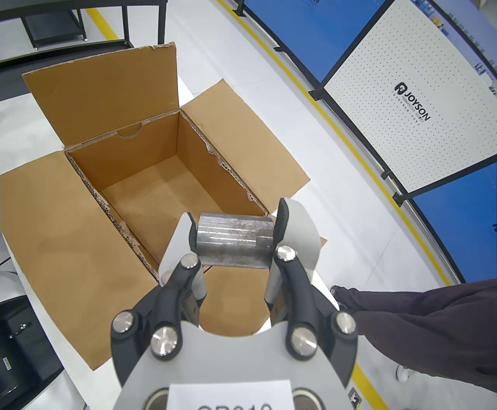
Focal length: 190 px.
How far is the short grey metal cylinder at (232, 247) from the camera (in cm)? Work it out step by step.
Real size: about 3.3 cm
Opposite edges: (231, 267), (235, 214)
Size in pixels = sqrt((235 - 231)^2 + (267 - 214)^2) = 53 px
Depth = focal length * real size / size in pixels = 190 * 3.3 / 53 = 11.8 cm
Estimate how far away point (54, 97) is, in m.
0.237
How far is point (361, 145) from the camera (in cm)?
200.6
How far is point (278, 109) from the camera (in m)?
1.776
